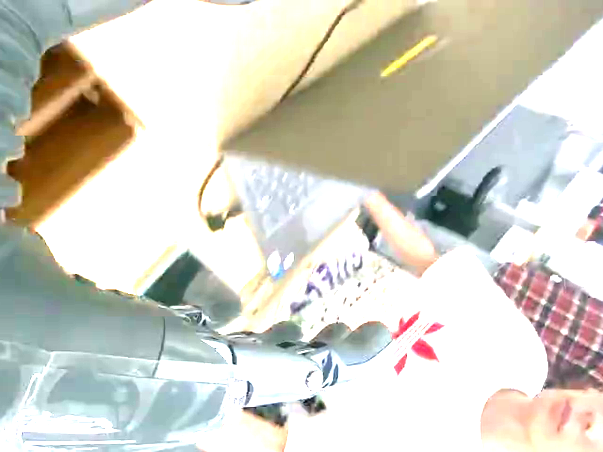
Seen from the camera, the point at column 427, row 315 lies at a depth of 791 mm.
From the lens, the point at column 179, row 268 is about 437 mm away.
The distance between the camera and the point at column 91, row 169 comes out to 203 mm.
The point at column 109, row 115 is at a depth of 219 mm.
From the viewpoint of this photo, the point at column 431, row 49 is 367 mm away.
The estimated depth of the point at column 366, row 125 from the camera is 303 mm.
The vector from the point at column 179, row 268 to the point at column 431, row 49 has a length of 329 mm.
